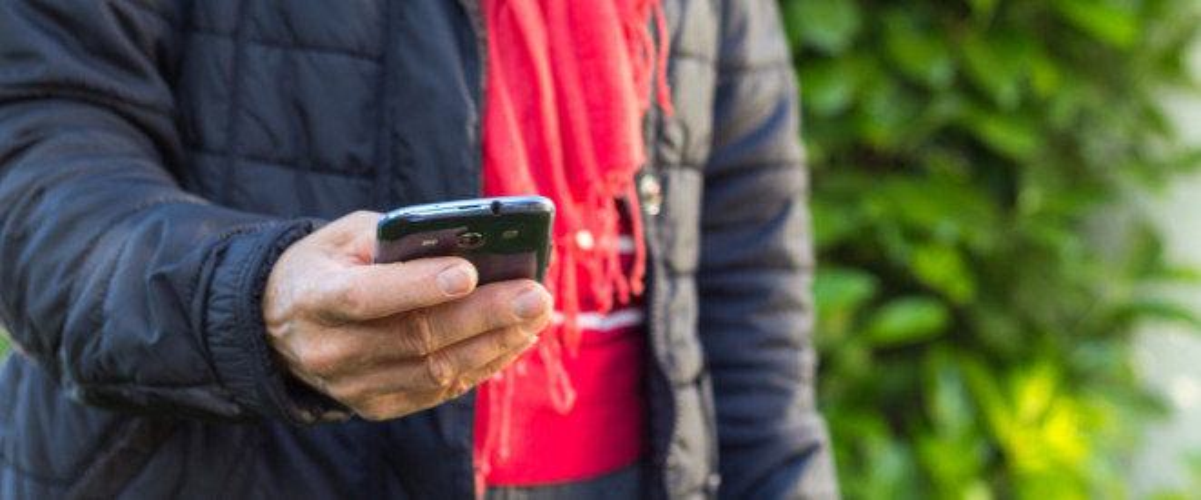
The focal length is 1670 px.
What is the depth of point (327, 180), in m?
0.83
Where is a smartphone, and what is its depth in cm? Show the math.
Pixel: (473, 235)
Opposite edges: (377, 233), (549, 237)
Span in the image = √((549 − 377)² + (237 − 233)²) = 172 px
Physical span ≈ 7.0 cm
Depth = focal length × physical span / span in the image = 1670 × 7.0 / 172 = 68.0 cm
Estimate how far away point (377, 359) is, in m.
0.69
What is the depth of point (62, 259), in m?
0.74
